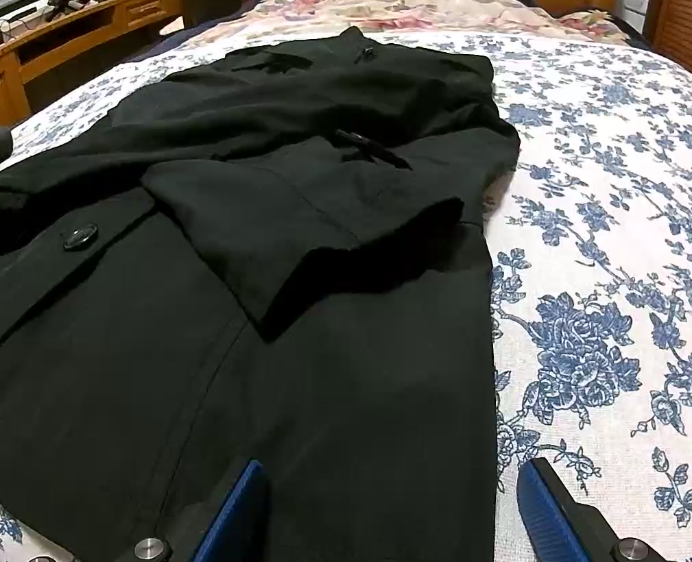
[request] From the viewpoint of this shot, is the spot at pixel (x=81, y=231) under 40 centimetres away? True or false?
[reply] true
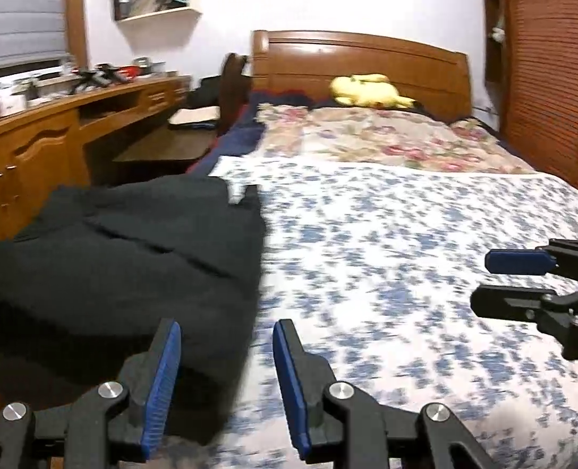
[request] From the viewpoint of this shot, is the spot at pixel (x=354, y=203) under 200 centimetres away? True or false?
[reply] true
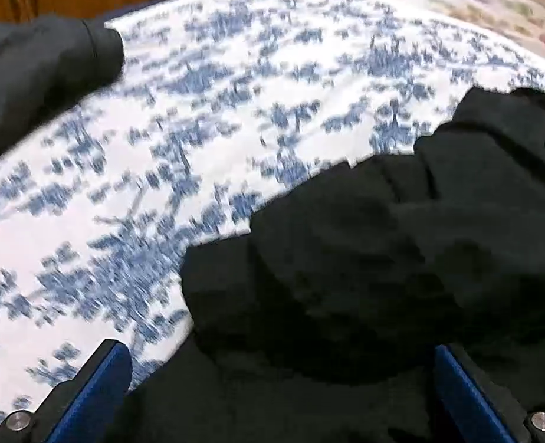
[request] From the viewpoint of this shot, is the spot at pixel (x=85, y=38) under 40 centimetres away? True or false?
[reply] true
